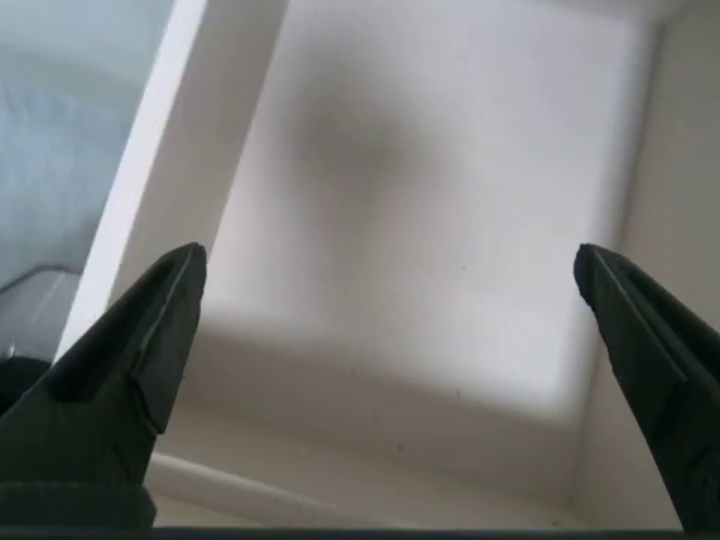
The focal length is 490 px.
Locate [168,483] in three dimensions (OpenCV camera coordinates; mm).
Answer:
(-110, 123, 277)

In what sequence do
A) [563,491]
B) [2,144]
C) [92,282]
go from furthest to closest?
1. [2,144]
2. [563,491]
3. [92,282]

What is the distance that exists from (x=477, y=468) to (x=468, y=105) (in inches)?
11.39

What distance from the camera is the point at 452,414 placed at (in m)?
0.380

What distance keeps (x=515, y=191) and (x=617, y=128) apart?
9.7cm

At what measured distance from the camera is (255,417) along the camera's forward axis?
1.244 ft

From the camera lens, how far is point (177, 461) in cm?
28.4

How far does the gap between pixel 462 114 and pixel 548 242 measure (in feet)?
0.415

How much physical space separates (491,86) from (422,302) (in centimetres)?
18.5

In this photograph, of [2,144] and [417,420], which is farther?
[2,144]

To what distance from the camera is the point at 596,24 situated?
1.299 ft

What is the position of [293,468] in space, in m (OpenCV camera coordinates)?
(-0.044, 0.131, 0.320)

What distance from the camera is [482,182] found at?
1.328ft

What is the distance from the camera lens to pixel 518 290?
0.397m

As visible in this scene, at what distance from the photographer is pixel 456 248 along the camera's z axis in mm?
402

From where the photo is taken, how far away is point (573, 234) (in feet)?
1.314

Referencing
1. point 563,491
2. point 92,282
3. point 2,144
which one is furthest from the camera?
point 2,144

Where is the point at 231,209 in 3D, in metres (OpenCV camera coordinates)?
(-0.105, -0.050, 0.400)

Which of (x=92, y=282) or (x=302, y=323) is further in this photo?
(x=302, y=323)

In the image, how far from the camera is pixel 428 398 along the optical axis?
1.254 ft

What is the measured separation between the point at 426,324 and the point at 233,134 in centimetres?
21.4

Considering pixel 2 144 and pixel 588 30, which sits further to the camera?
pixel 2 144

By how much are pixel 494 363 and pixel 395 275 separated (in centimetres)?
10.5
